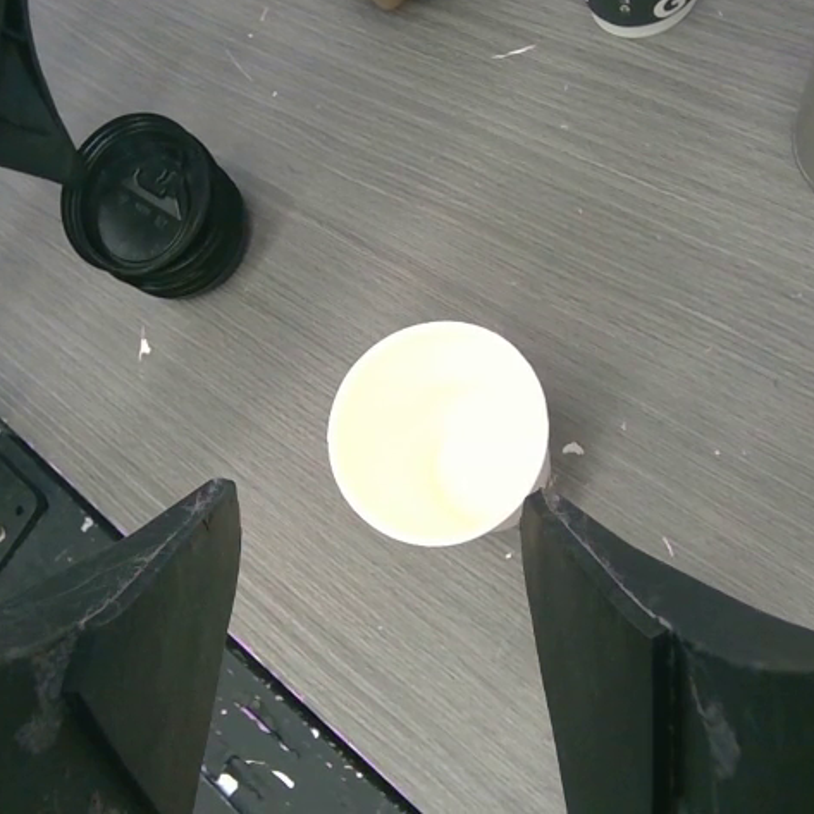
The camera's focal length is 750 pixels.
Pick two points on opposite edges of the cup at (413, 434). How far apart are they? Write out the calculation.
True size ~ 8.8 cm
Edge pixels: (327, 434), (549, 434)
Size in the image = 549 - 327 = 222 px
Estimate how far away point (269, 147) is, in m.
0.486
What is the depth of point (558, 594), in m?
0.115
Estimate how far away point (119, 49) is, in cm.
55.3
